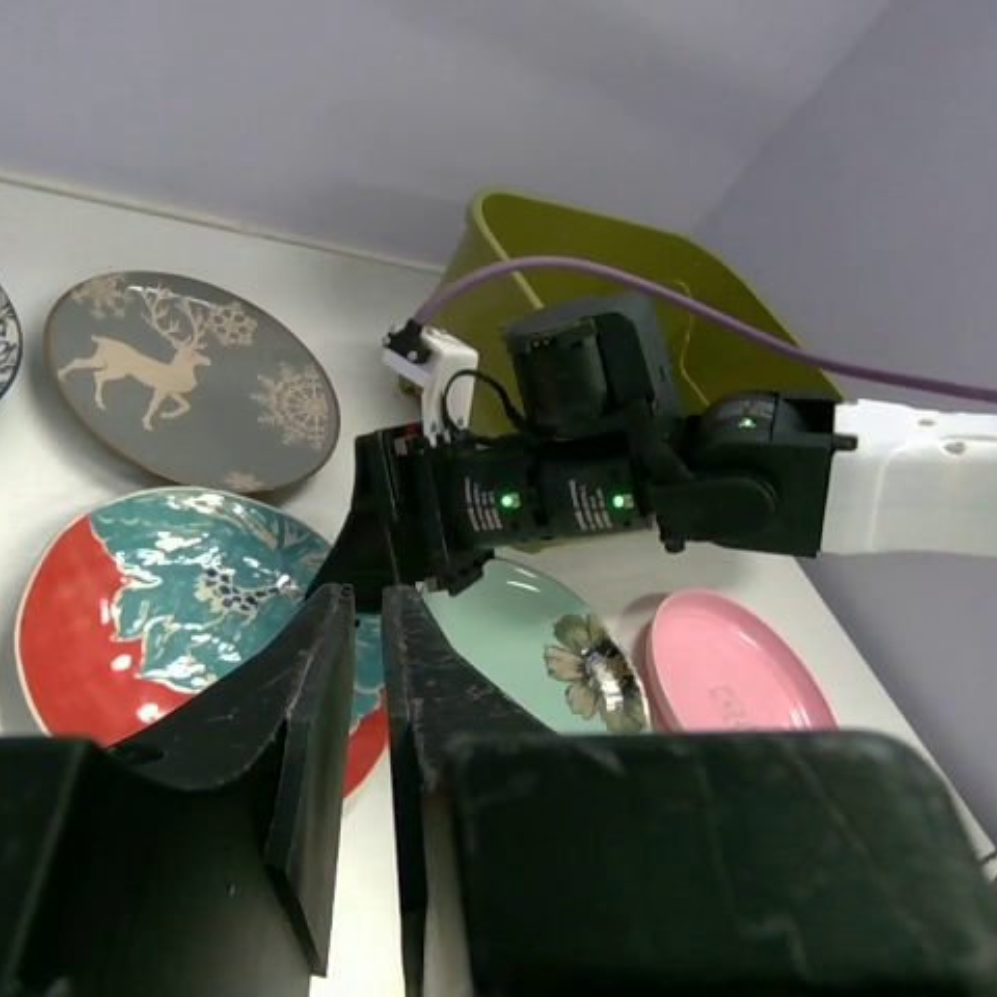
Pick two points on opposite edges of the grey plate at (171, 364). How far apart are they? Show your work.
True size ≈ 20.9 cm
Edges: (59, 303), (325, 462)
Apparent size = √((325 - 59)² + (462 - 303)²) = 310 px
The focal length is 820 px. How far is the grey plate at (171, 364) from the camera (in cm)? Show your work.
Distance from the camera = focal length × true size / apparent size = 820 × 20.9 / 310 = 55.3 cm
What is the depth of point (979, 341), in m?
0.748
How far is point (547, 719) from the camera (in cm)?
55.1
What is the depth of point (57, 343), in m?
0.526
